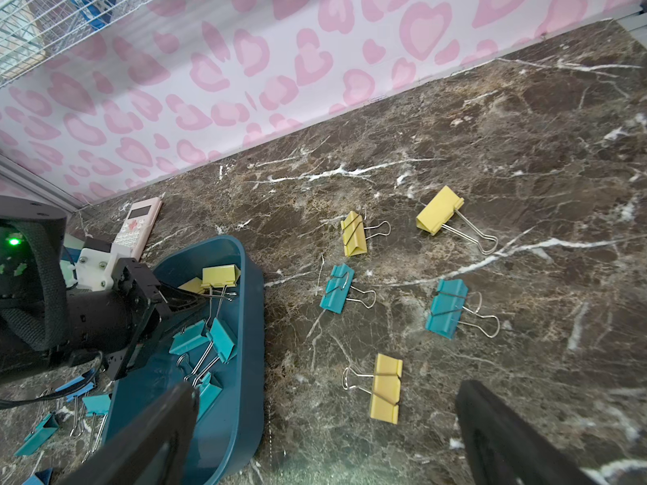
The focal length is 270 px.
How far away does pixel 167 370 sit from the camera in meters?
0.348

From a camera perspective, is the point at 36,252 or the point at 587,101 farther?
the point at 587,101

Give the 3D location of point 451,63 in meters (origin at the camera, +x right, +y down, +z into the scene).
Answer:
(0.208, -0.272, 0.444)

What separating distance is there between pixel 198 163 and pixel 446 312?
1.862ft

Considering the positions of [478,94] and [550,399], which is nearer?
[550,399]

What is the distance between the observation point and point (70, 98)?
505 millimetres

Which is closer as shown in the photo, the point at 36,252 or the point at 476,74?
the point at 36,252

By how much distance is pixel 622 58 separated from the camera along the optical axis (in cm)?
32.8

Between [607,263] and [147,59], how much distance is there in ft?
2.153

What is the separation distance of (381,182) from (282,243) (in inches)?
6.37

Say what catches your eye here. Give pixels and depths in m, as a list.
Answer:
- loose yellow clip (386, 388): 0.249 m

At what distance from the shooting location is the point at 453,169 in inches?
13.55

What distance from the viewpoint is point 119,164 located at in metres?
0.628

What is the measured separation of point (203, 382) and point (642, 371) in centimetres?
40.5

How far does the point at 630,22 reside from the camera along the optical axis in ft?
1.171

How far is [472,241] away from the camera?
295 millimetres

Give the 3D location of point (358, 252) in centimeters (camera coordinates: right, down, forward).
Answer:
(4.2, 1.1, 33.2)

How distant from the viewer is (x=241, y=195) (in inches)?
18.82
